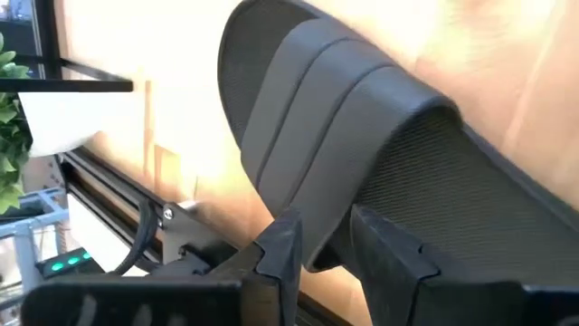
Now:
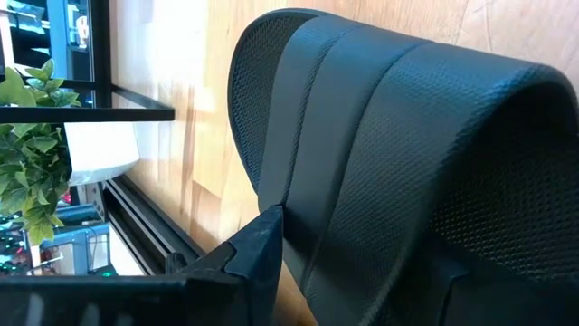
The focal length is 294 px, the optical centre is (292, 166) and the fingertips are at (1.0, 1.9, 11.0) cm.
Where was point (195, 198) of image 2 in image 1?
[158, 160]
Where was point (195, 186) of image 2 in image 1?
[157, 149]
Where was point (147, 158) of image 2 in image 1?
[106, 129]
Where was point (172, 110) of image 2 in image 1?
[130, 82]
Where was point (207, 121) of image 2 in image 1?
[166, 92]
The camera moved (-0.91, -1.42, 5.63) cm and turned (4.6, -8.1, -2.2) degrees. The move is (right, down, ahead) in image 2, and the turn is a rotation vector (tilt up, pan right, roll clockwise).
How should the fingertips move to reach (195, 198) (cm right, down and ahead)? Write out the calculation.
In image 1: (158, 160)
Lens distortion: small
Without the rotation = (158, 160) rotated by (-4.6, 8.1, 2.2) degrees = (205, 179)
Parallax in y = 179 - 198 = -19 px
Pixels from centre = 179 - 166 = 13 px
Depth = (focal length · move down - pixels from centre · move ahead) / parallax = (294 · (-1.42) - 13 · 5.63) / (-19) = (-417.48 - 73.19) / (-19) = -490.67 / (-19) = 25.8 cm
Right of the camera = (x - centre x) · depth / focal length = (195 - 292) · 25.8 / 294 = -8.5 cm
Down from the camera = (y - centre y) · depth / focal length = (198 - 166) · 25.8 / 294 = 2.8 cm
From the fingertips = (right, down, depth) - fingertips = (-8.5, 2.8, 25.8) - (1.0, 1.9, 11.0) = (-9.5, 0.9, 14.8) cm
Is that point where the fingertips would close? no
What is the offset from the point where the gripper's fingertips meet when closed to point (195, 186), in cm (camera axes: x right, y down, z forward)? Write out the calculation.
In image 1: (157, 149)
Lens distortion: small
Without the rotation = (157, 149) rotated by (-4.6, 8.1, 2.2) degrees = (205, 169)
Parallax in y = 169 - 186 = -17 px
Pixels from centre = 169 - 166 = 3 px
Depth = (focal length · move down - pixels from centre · move ahead) / parallax = (294 · (-1.42) - 3 · 5.63) / (-17) = (-417.48 - 16.89) / (-17) = -434.37 / (-17) = 25.6 cm
Right of the camera = (x - centre x) · depth / focal length = (195 - 292) · 25.6 / 294 = -8.4 cm
Down from the camera = (y - centre y) · depth / focal length = (186 - 166) · 25.6 / 294 = 1.7 cm
From the fingertips = (right, down, depth) - fingertips = (-8.4, 1.7, 25.6) - (1.0, 1.9, 11.0) = (-9.4, -0.2, 14.6) cm
Is that point where the fingertips would close? no
